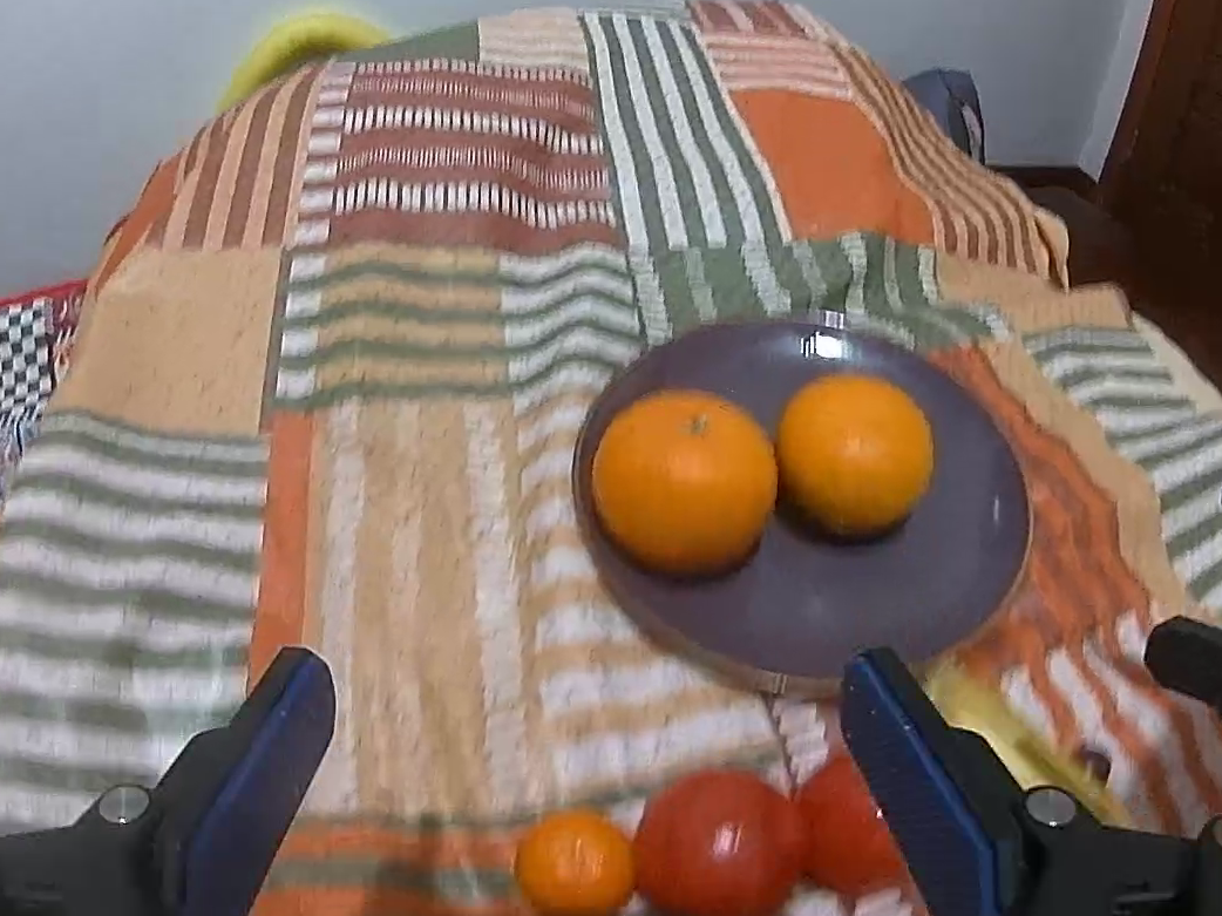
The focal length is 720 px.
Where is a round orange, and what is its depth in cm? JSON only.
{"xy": [681, 465], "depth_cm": 24.7}
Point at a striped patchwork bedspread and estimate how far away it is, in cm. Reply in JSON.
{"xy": [355, 321], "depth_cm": 34.2}
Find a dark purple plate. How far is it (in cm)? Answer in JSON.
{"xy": [786, 618], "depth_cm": 25.3}
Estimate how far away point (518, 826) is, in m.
0.214
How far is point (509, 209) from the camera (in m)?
0.404
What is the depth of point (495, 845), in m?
0.210
